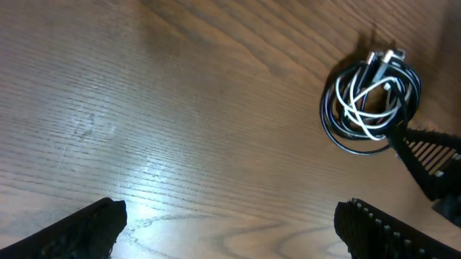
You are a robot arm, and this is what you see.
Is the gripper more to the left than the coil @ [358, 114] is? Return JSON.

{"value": true}

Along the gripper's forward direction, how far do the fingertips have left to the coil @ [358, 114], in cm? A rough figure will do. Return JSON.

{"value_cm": 17}

